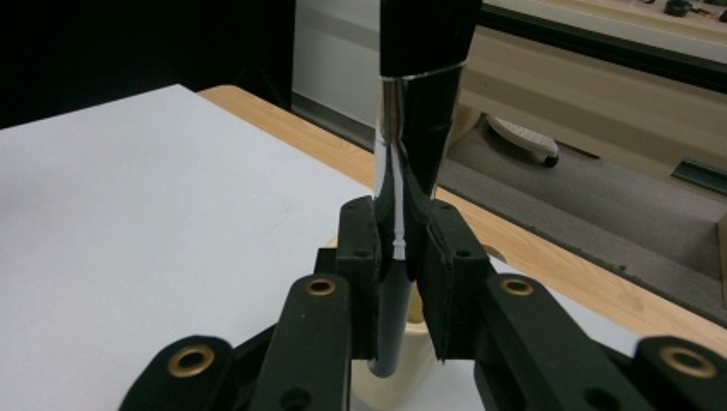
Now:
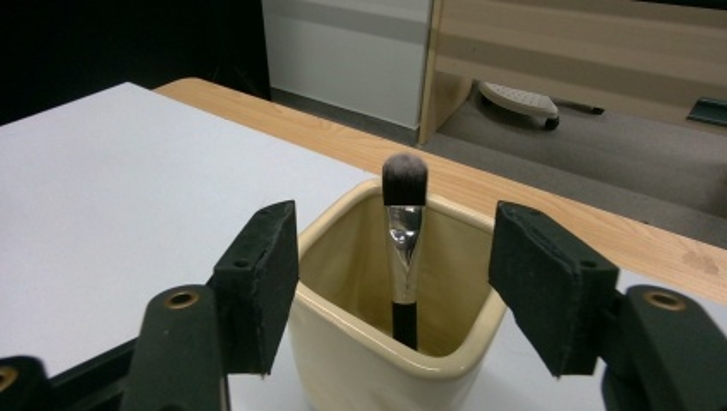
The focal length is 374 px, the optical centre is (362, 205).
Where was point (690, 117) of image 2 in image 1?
[674, 174]
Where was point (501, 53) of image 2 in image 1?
[510, 92]
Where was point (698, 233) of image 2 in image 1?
[672, 283]
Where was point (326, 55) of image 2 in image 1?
[347, 69]
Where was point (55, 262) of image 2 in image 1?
[124, 233]
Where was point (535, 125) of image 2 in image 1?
[535, 161]
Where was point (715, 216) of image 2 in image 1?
[690, 269]
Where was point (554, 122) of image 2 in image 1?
[553, 160]
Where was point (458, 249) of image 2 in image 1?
hidden
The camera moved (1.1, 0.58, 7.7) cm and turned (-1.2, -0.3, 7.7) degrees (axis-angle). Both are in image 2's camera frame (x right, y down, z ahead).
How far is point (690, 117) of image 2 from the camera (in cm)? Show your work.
In image 1: (674, 174)
Lens distortion: small
With the camera's turn undone = (674, 174) rotated by (1.2, 0.3, -7.7) degrees = (671, 124)
Shift in x = 671 - 690 = -19 px
Pixels from centre = 671 - 362 = 309 px
Depth = (focal length · move right - pixels from centre · move ahead) / shift = (374 · 1.1 - 309 · 7.7) / (-19) = (411.4 - 2379.3) / (-19) = -1967.9 / (-19) = 103.6 cm
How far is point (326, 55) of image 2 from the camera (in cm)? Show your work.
In image 1: (347, 69)
Lens distortion: small
With the camera's turn undone = (347, 69) rotated by (1.2, 0.3, -7.7) degrees = (330, 63)
Shift in y = 63 - 55 = 8 px, too small to triangulate
Depth by eye ≈ 156.2 cm
